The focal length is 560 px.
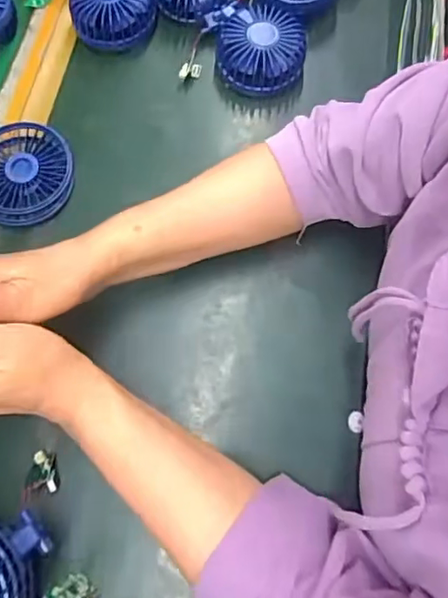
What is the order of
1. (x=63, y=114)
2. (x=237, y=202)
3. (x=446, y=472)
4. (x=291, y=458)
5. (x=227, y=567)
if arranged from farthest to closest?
(x=63, y=114) > (x=291, y=458) > (x=237, y=202) > (x=227, y=567) > (x=446, y=472)

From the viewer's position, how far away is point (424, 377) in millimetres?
265

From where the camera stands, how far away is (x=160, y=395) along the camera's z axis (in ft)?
1.523

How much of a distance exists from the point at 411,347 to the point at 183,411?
0.211 metres

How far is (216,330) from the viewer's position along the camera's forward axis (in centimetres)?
47.4

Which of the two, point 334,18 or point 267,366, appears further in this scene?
point 334,18

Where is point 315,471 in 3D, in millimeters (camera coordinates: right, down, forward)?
(66, 118, 447)

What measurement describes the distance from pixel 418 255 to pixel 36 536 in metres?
0.301

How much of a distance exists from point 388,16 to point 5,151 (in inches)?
16.42

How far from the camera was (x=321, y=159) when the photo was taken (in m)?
0.401

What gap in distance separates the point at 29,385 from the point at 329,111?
0.918 ft

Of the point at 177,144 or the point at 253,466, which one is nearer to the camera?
the point at 253,466

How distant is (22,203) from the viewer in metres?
0.486

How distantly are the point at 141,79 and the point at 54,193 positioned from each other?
0.150 meters

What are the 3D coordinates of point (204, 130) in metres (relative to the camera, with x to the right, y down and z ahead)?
(-0.019, -0.170, 0.529)

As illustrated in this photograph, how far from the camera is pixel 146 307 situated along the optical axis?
1.577 ft

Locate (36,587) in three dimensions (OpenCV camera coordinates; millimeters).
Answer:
(-127, 186, 421)

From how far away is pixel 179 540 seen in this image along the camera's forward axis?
368mm

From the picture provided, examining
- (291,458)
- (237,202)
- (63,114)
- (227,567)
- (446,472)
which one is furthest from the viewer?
(63,114)

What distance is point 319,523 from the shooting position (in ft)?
1.298

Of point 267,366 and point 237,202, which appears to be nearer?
point 237,202

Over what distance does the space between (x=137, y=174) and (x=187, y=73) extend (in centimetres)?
11.2

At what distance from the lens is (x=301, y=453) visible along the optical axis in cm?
45.1
